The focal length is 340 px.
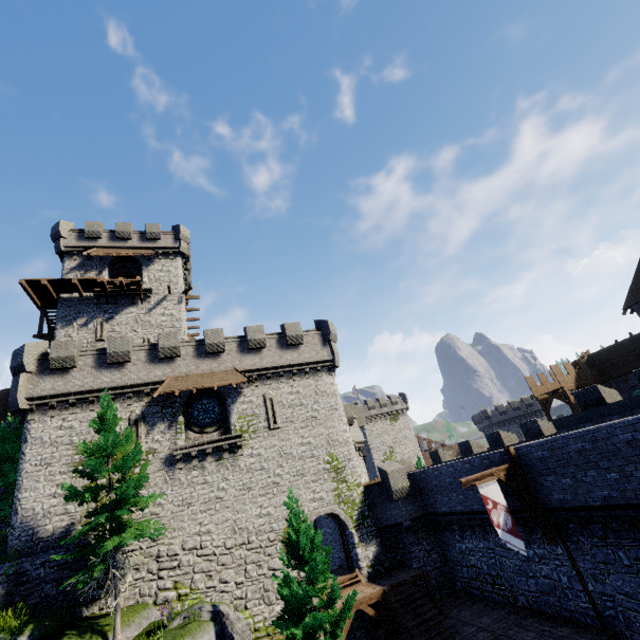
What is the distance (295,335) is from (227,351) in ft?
17.2

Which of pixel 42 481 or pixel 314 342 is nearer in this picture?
pixel 42 481

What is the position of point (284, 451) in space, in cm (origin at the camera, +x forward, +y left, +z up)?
(2308, 243, -892)

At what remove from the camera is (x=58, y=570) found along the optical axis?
660 inches

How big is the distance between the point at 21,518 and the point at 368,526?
19367mm

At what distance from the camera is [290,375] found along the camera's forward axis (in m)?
25.9

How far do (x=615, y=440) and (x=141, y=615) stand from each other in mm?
21219

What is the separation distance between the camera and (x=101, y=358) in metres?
22.3

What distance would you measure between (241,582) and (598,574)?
1672 cm

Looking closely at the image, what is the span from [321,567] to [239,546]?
8.43m

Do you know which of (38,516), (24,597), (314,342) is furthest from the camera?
(314,342)

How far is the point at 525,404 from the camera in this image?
63.2 metres

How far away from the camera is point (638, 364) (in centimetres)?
3133

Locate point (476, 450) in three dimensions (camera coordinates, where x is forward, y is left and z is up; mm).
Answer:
(23967, -11148, -9285)

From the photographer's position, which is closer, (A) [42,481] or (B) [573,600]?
(B) [573,600]

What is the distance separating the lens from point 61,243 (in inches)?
1222

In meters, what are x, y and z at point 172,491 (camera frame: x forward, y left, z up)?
(20.16, 8.65, -10.11)

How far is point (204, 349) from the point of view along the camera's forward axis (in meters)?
24.6

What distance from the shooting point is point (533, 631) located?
47.5 ft

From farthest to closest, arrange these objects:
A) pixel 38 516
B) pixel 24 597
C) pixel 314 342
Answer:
pixel 314 342 → pixel 38 516 → pixel 24 597

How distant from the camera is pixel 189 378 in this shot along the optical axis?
75.6ft

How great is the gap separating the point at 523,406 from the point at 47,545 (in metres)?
69.8
